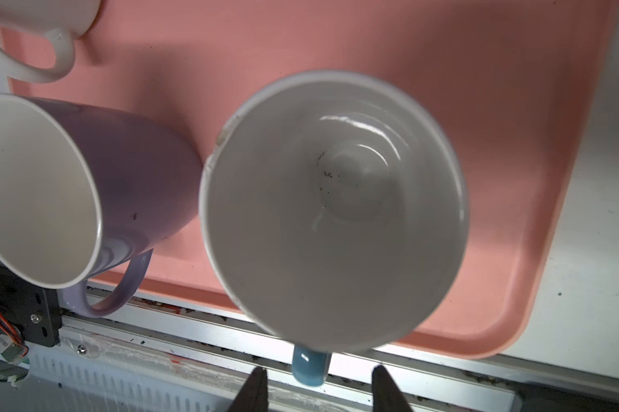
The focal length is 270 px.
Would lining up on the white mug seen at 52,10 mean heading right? no
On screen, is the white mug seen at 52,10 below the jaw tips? no
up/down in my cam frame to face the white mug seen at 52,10 up
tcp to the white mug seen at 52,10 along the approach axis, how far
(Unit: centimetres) 13.9cm
